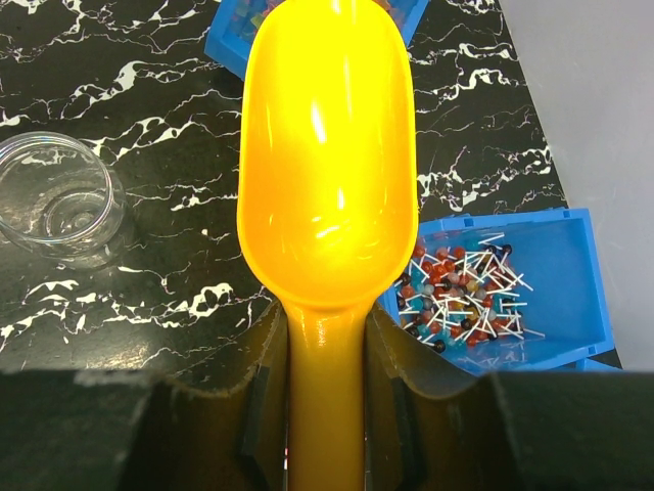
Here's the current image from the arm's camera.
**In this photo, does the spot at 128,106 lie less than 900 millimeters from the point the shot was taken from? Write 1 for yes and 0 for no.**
1

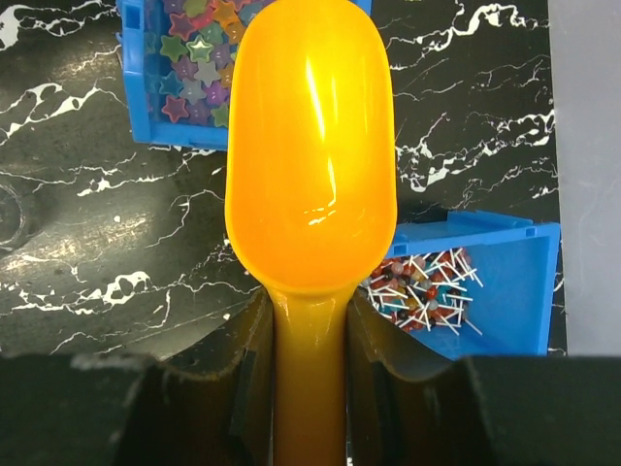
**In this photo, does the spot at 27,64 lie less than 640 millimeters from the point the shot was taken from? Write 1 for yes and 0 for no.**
1

